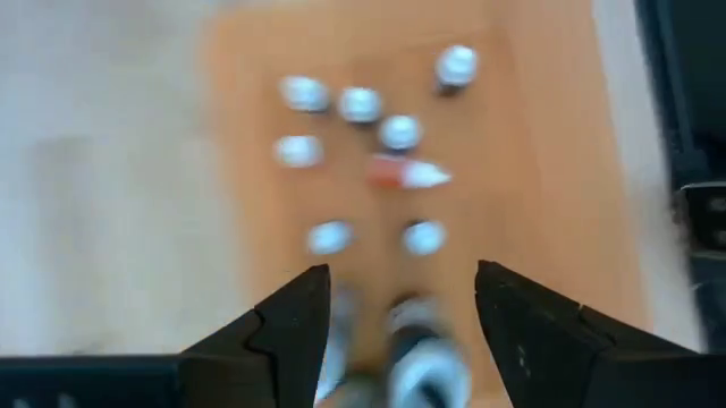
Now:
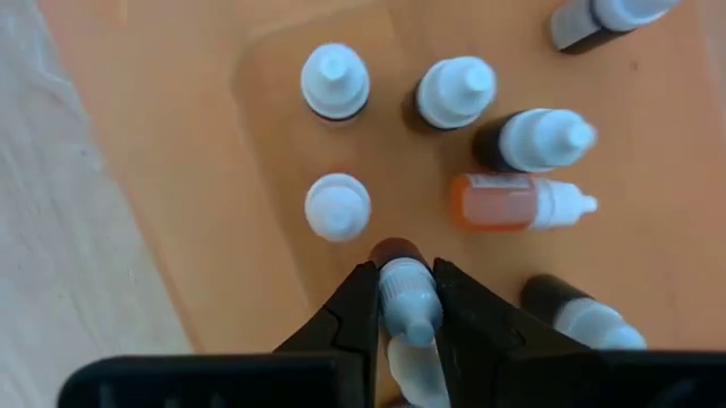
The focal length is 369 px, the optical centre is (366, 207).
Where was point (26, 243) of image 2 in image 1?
[153, 159]
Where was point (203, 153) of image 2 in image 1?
[247, 125]
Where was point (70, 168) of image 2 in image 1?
[182, 124]
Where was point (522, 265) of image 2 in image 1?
[408, 211]
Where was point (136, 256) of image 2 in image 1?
[204, 174]
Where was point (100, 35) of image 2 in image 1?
[211, 64]
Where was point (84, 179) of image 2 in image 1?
[187, 131]
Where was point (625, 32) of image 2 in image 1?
[460, 89]
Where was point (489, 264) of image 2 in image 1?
[389, 207]
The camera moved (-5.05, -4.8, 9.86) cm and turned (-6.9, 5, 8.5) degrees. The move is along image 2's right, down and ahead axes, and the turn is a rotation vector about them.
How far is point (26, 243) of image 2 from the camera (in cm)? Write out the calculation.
Match in image 1: (153, 159)
Lens distortion: small
Without the rotation = (153, 159) rotated by (6.9, -5, -8.5) degrees = (94, 146)
Disparity in y = 146 - 243 = -97 px
Pixels from centre = 146 - 207 = -61 px
Depth = (focal length * move down - pixels from centre * move ahead) / disparity = (369 * (-4.8) - (-61) * 9.86) / (-97) = (-1771.2 - (-601.46)) / (-97) = -1169.74 / (-97) = 12.1 cm
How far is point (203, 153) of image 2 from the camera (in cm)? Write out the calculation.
Match in image 1: (247, 125)
Lens distortion: small
Without the rotation = (247, 125) rotated by (6.9, -5, -8.5) degrees = (191, 96)
Disparity in y = 96 - 153 = -57 px
Pixels from centre = 96 - 207 = -111 px
Depth = (focal length * move down - pixels from centre * move ahead) / disparity = (369 * (-4.8) - (-111) * 9.86) / (-57) = (-1771.2 - (-1094.46)) / (-57) = -676.74 / (-57) = 11.9 cm
